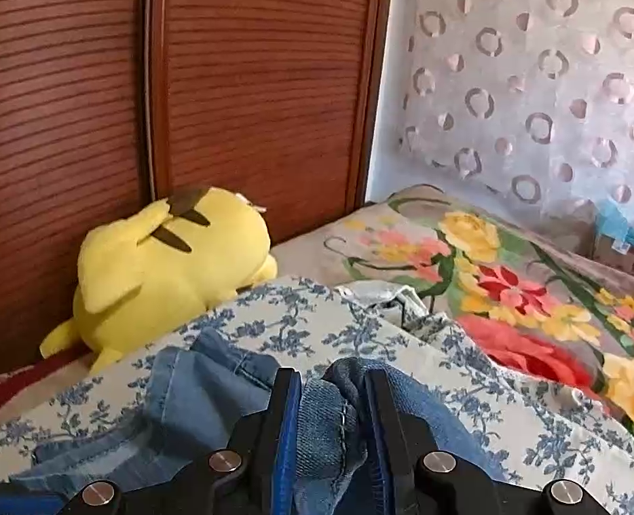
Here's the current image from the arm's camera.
### How far away from the viewer does point (9, 339) sit? Answer in inches.
roughly 26.7in

### Can you tell if point (461, 163) is closer to the camera than point (325, 42)? Write 1 for yes and 0 for no.
0

### By what amount is point (459, 170) deeper than point (143, 271)? Answer in inches.
roughly 58.0in

